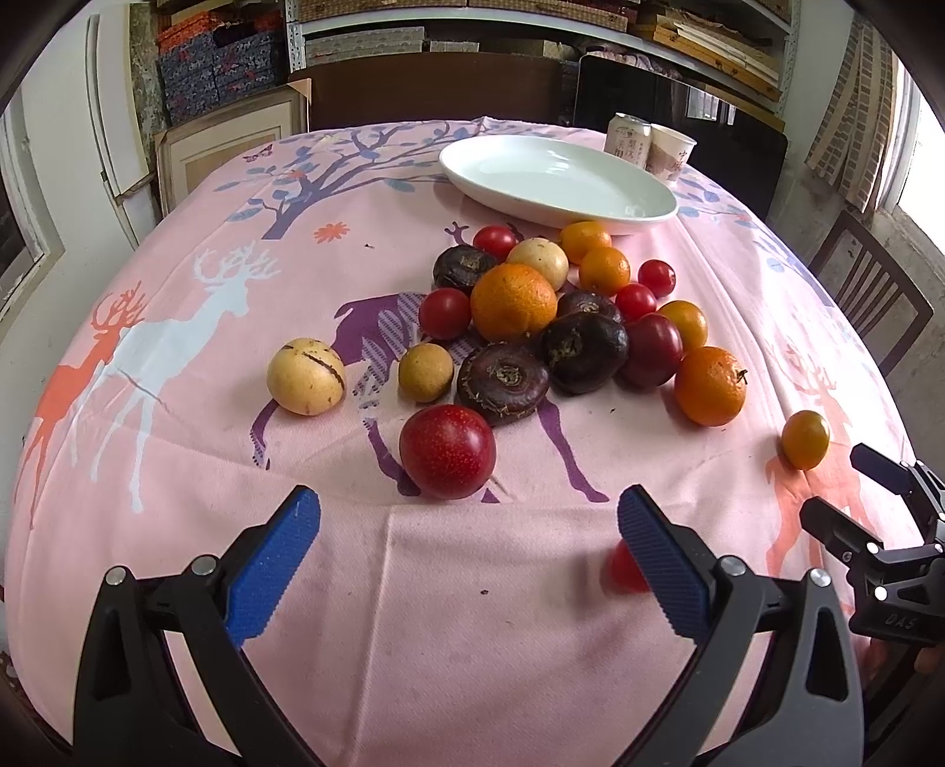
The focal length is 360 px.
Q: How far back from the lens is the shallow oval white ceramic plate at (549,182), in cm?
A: 35.2 cm
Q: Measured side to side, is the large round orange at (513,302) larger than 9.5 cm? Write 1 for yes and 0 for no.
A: 0
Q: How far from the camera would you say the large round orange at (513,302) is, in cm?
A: 17.5 cm
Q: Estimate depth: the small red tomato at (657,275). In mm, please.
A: 231 mm
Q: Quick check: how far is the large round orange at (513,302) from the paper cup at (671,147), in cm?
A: 43.4 cm
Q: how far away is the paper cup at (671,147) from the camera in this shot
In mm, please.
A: 363 mm
